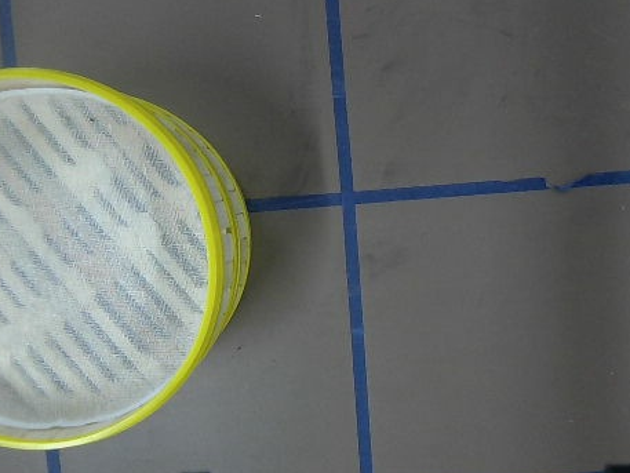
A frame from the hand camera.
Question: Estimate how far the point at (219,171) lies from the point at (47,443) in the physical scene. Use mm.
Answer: 201

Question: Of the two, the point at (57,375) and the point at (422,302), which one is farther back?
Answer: point at (422,302)

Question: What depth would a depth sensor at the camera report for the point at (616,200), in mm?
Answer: 485

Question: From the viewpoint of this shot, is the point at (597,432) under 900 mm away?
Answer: yes

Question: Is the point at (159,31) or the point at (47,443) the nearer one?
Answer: point at (47,443)

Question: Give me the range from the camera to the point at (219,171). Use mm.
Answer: 451

